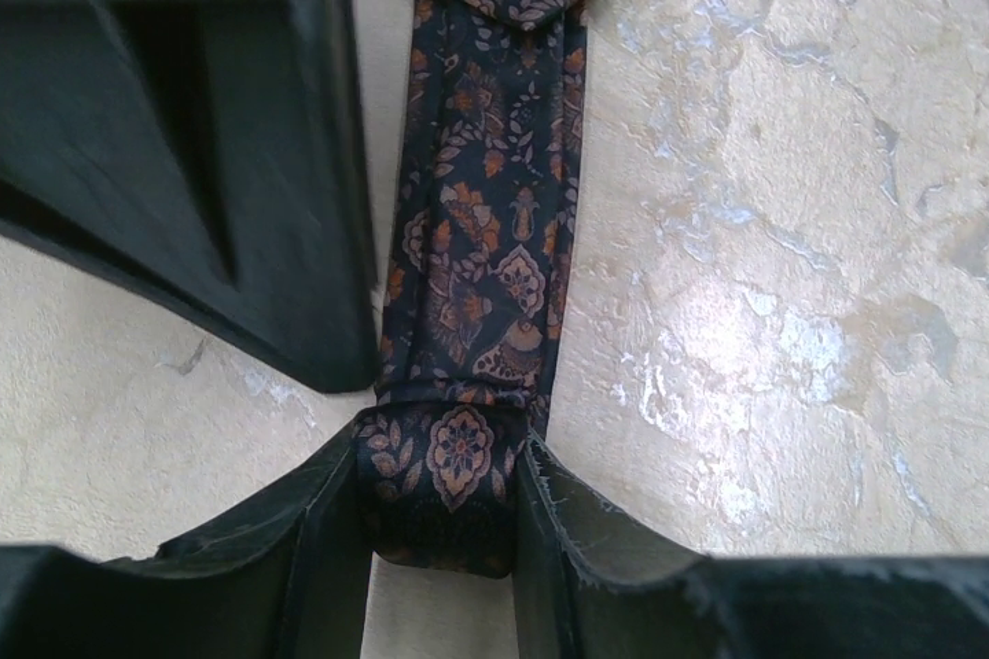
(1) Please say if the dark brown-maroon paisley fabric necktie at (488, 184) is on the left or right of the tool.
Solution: right
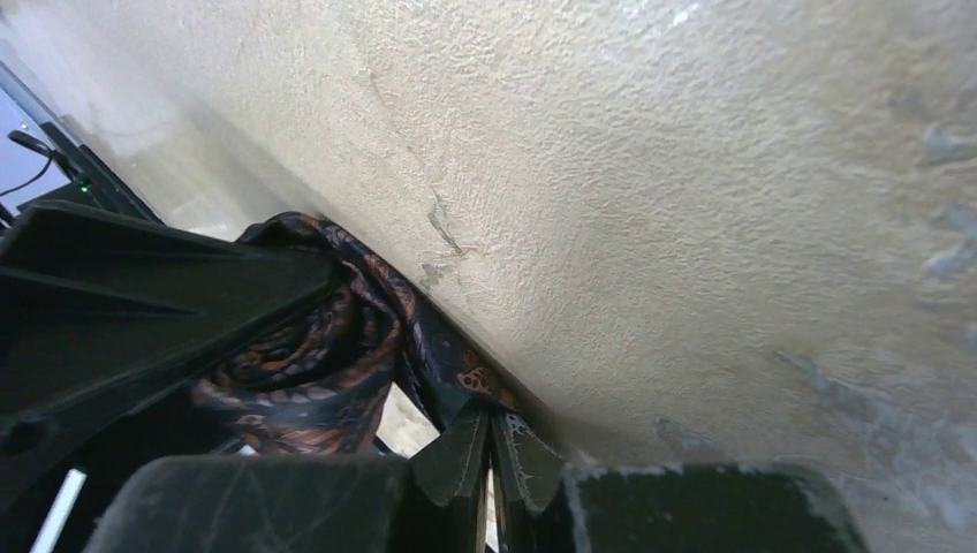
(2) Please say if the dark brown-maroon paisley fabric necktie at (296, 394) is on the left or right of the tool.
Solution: left
